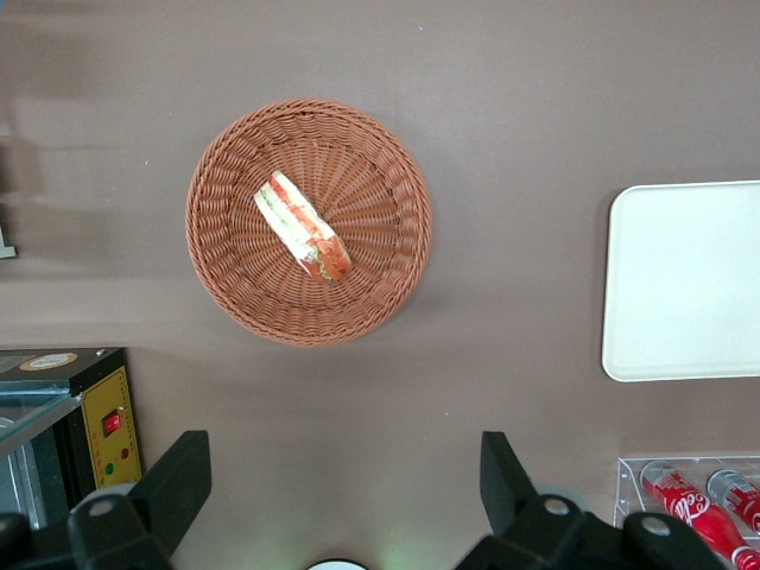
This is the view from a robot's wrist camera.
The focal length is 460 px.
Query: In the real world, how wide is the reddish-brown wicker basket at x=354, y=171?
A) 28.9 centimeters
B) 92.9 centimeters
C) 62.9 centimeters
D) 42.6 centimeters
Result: A) 28.9 centimeters
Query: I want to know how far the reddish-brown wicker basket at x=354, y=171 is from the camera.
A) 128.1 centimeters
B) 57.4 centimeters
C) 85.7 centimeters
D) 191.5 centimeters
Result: B) 57.4 centimeters
